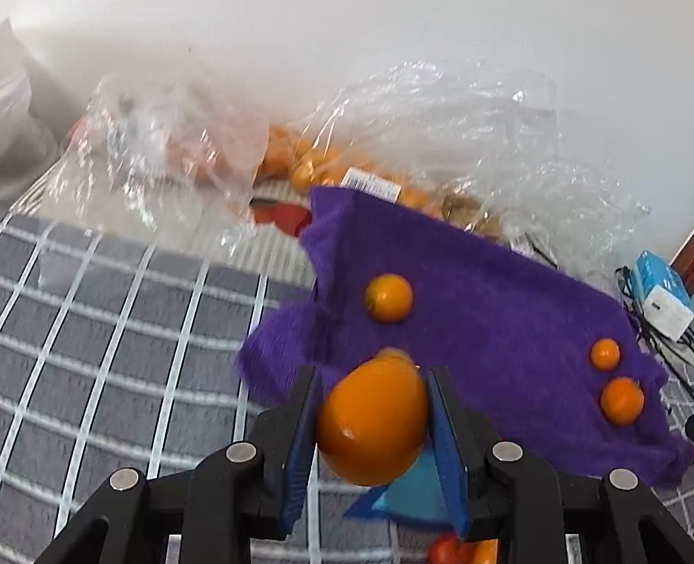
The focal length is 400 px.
(1) Distance, the orange at x=371, y=424 to the surface at x=86, y=495?
Options: 0.70 m | 0.16 m | 1.48 m | 0.33 m
Solution: 0.16 m
(2) I need the depth offset of the surface at x=504, y=168 relative to the surface at x=86, y=472, please.
Options: 1.06 m | 2.10 m | 0.27 m | 0.54 m
Solution: 0.27 m
(3) Which one is deeper in the image, the surface at x=86, y=495 or the orange at x=371, y=424?
Options: the surface at x=86, y=495 | the orange at x=371, y=424
Solution: the surface at x=86, y=495
(4) How far is the surface at x=517, y=402 from where the picture was taken?
Options: 0.42 m | 0.26 m
Solution: 0.26 m
(5) What distance separates the surface at x=379, y=29 from the camera?
Options: 0.24 m | 0.37 m
Solution: 0.37 m
(6) Camera distance of the surface at x=96, y=449?
Options: 0.23 m | 0.11 m | 0.16 m
Solution: 0.16 m
(7) Any idea how far the surface at x=517, y=402 is from the surface at x=379, y=29?
Options: 0.25 m | 0.39 m
Solution: 0.39 m
